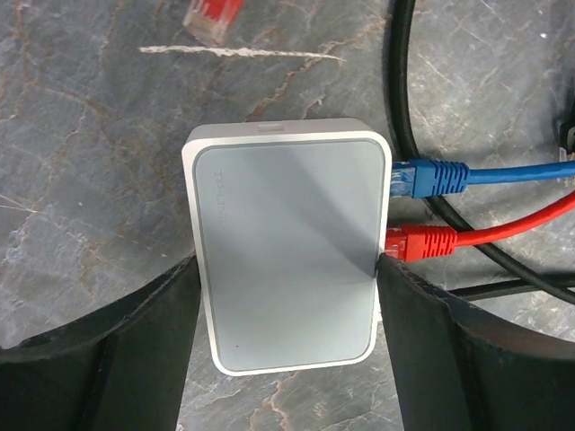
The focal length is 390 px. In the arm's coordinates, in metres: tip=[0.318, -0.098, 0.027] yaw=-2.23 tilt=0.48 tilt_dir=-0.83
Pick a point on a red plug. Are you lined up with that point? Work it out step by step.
Red plug: at (414, 242)
Spot straight below the gripper: (290, 265)
Gap right in the image ~ 0.050 m
Gap up in the image ~ 0.006 m
Image right, in the arm's axes = (cos(yaw), sin(yaw)) = (cos(-2.23), sin(-2.23)) = (-0.612, -0.790)
Image up, in the arm's axes = (-sin(yaw), cos(yaw)) = (0.790, -0.612)
Move = gap right * image right + gap up * image up = 0.050 * (-0.612, -0.790) + 0.006 * (0.790, -0.612) = (-0.026, -0.043) m
Goal = tip + move = (0.318, -0.098) + (-0.026, -0.043) = (0.292, -0.141) m
Length of the move = sqrt((-0.026)**2 + (-0.043)**2) = 0.050 m
Lined up (within 0.02 m)? 0.050 >= 0.02, so no
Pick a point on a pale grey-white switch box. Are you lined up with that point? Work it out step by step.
Pale grey-white switch box: at (287, 179)
Spot straight below the gripper: (290, 265)
Gap right in the image ~ -0.001 m
Gap up in the image ~ 0.037 m
Image right, in the arm's axes = (cos(yaw), sin(yaw)) = (cos(-2.23), sin(-2.23)) = (-0.612, -0.790)
Image up, in the arm's axes = (-sin(yaw), cos(yaw)) = (0.790, -0.612)
Move = gap right * image right + gap up * image up = -0.001 * (-0.612, -0.790) + 0.037 * (0.790, -0.612) = (0.030, -0.022) m
Goal = tip + move = (0.318, -0.098) + (0.030, -0.022) = (0.348, -0.120) m
Length of the move = sqrt(0.030**2 + (-0.022)**2) = 0.037 m
Lined up (within 0.02 m)? 0.037 >= 0.02, so no
